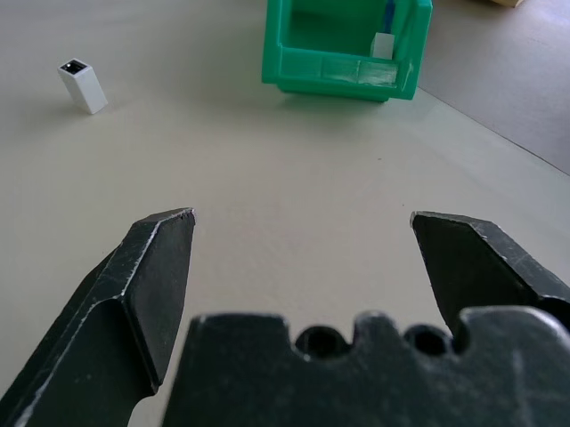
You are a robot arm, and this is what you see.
**Which of point (x=529, y=171) or point (x=175, y=326) is the shorter distance from the camera?**
point (x=175, y=326)

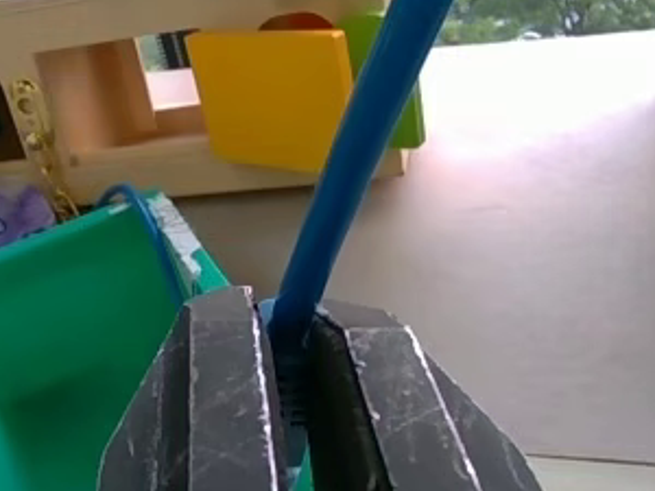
**Which of point (x=304, y=348) or point (x=180, y=33) is the shorter distance from the camera?**
point (x=304, y=348)

